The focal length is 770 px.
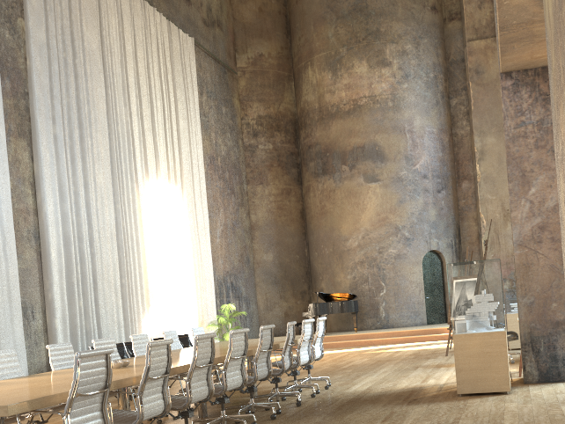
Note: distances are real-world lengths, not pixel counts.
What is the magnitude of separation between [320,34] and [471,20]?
8530mm

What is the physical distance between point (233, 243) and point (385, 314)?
16.6ft

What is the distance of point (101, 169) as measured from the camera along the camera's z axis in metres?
15.9

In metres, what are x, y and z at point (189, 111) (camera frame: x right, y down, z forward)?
(-2.42, -2.58, 20.87)

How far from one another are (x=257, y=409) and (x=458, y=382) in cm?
241

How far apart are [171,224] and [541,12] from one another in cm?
1227

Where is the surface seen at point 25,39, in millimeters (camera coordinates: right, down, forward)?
(-4542, -3004, 14337)

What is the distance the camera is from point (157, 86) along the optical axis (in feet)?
62.8

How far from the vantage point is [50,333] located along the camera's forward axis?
44.3 ft

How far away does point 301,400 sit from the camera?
945 centimetres

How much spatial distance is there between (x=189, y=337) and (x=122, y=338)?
1.83 m

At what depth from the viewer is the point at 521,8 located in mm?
7716

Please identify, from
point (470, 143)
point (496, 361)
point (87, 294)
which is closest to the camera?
point (496, 361)

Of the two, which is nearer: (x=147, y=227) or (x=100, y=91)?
(x=100, y=91)

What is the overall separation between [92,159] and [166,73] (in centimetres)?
481

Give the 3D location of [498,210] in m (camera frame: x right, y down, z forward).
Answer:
(4.55, -0.02, 16.41)

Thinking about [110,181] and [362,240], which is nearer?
[110,181]

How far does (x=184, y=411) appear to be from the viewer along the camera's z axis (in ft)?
21.9

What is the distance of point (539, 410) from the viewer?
7.20 m

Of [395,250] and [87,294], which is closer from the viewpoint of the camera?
[87,294]

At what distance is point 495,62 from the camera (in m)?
16.7

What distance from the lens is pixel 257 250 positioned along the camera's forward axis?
2499 centimetres

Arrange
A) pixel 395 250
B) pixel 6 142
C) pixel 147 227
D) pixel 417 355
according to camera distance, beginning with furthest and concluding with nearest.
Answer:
pixel 395 250 → pixel 147 227 → pixel 417 355 → pixel 6 142
